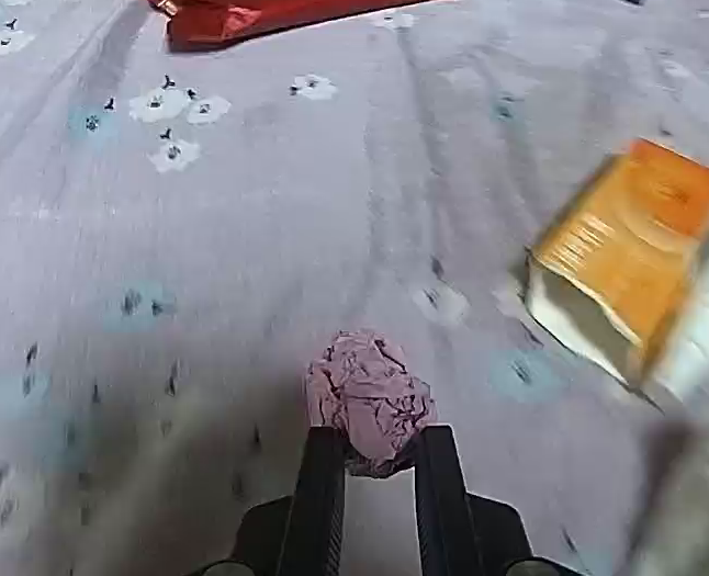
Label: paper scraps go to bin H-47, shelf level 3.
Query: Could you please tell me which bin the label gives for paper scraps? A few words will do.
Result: Bin H-47
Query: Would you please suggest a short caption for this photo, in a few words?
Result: Gripper reaching for crumpled ball
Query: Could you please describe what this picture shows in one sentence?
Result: A black two-fingered gripper is at a crumpled pink ball on a pale floral cloth, with an open orange carton to the right and a shiny red item at the top.
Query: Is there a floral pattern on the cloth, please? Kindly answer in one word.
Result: Yes
Query: What's the camera depth reading for the paper ball near (371, 398) in cm? Leave out the unit.
Result: 15.0
Query: depth of the tablecloth near (56, 201)
(in cm) Leave out the unit.
Result: 24.3
